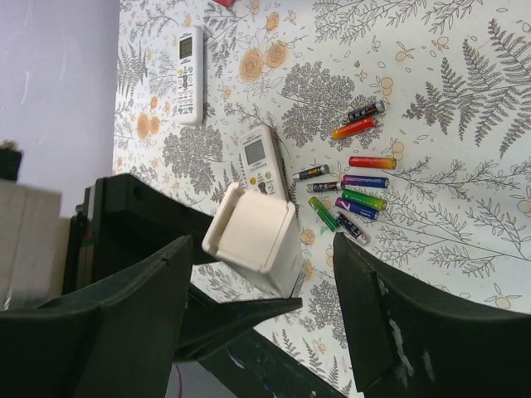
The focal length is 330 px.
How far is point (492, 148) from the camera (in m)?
0.246
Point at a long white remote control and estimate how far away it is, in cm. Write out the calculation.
Location: (191, 41)
Edge pixels: (189, 124), (191, 26)
Span in pixels = √((191 − 189)² + (124 − 26)²) = 98 px
Physical span ≈ 13.2 cm
Distance from the camera = focal length × physical span / span in pixels = 330 × 13.2 / 98 = 44.4 cm
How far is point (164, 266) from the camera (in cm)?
10.8
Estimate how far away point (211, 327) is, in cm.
16.7
